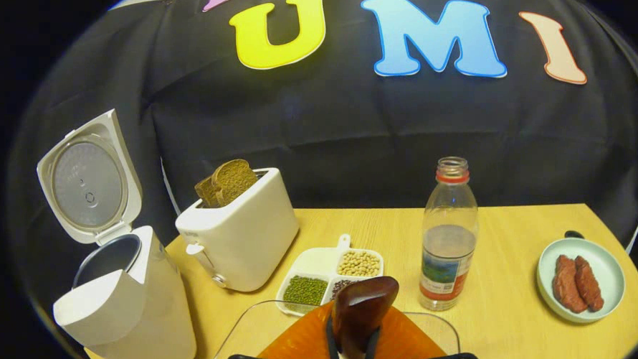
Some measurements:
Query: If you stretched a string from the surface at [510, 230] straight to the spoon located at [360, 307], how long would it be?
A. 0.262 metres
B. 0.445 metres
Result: B. 0.445 metres
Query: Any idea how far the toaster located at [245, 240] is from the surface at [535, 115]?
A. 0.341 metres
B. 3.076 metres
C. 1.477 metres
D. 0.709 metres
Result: D. 0.709 metres
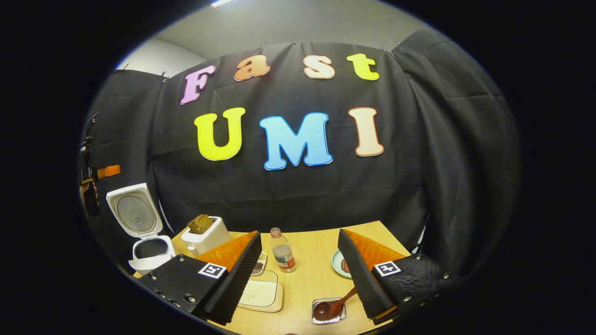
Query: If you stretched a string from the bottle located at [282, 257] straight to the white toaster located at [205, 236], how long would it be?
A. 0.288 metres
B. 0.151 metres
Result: A. 0.288 metres
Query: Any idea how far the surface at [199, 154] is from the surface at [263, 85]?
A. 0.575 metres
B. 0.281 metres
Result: A. 0.575 metres
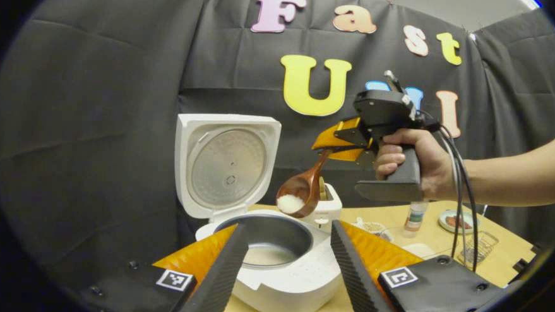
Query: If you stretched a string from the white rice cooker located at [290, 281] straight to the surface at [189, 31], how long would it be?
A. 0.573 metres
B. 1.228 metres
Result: B. 1.228 metres
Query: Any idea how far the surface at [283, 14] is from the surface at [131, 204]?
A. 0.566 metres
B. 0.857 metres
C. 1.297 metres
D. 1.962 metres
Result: C. 1.297 metres
